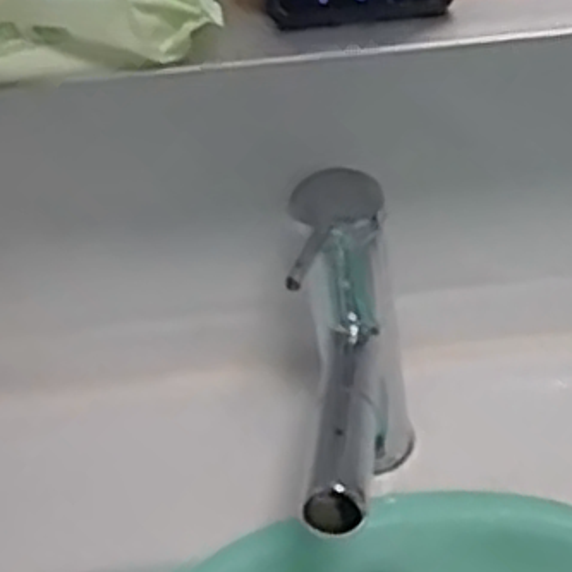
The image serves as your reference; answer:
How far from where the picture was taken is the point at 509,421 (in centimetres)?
71.0

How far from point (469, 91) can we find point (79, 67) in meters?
0.27

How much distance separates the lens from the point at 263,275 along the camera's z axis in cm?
71.5

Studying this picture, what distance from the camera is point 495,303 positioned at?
27.44 inches

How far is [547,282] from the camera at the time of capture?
68.9 cm

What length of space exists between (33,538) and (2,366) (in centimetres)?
11.3

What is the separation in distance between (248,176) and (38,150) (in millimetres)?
124

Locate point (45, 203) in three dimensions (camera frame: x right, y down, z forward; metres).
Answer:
(-0.146, -0.052, 0.682)

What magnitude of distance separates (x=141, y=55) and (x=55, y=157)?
245 millimetres

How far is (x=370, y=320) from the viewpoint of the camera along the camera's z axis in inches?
22.87

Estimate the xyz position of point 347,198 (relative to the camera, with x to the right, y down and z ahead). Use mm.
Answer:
(32, -45, 545)

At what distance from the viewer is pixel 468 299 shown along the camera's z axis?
2.286ft

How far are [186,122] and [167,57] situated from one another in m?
0.21

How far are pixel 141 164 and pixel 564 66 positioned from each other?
0.26 metres

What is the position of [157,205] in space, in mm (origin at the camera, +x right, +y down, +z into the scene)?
(-80, -52, 688)

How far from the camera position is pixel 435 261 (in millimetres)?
688

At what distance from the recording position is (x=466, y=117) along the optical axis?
0.65 metres

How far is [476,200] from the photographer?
0.67m
